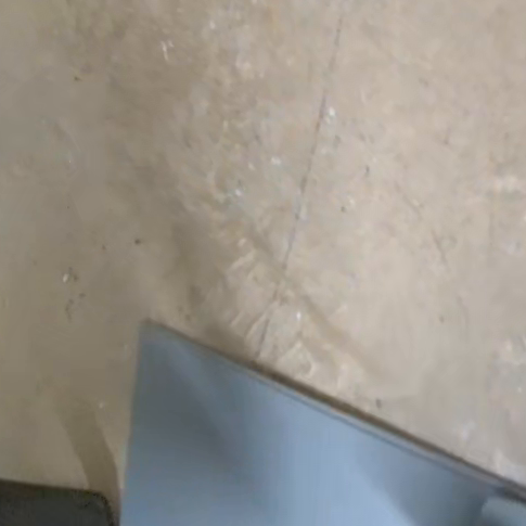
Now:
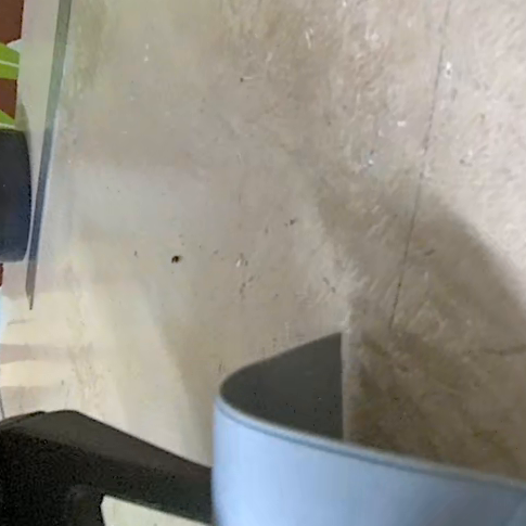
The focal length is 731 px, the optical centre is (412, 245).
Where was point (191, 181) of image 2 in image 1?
[3, 178]
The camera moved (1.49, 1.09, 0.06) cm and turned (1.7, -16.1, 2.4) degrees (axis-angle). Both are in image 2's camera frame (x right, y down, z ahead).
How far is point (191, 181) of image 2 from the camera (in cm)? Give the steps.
Match in image 1: (3, 178)
Lens distortion: small
Corrected for the turn = (3, 178) rotated by (-1.7, 16.1, -2.4) degrees = (240, 217)
Parallax in x = 240 - 191 = 49 px
Pixels from centre = 240 - 412 = -172 px
Depth = (focal length · move right - pixels from centre · move ahead) / parallax = (731 · 1.49 - (-172) · 0.06) / 49 = (1089.19 - (-10.32)) / 49 = 1099.51 / 49 = 22.4 cm
